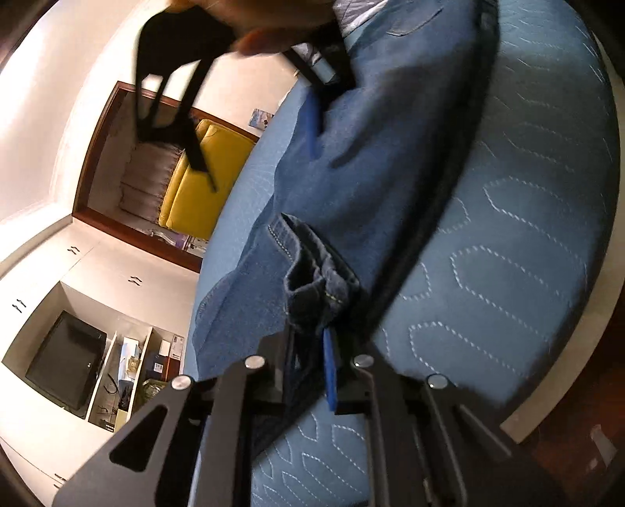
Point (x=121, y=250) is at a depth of 2.0 m.
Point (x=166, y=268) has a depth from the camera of 2.3 m.
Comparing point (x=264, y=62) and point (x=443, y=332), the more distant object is point (x=264, y=62).
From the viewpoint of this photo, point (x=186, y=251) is 2.5 m away.
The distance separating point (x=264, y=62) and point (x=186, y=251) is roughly 2.2 m.
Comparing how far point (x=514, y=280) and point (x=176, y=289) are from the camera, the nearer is point (x=514, y=280).
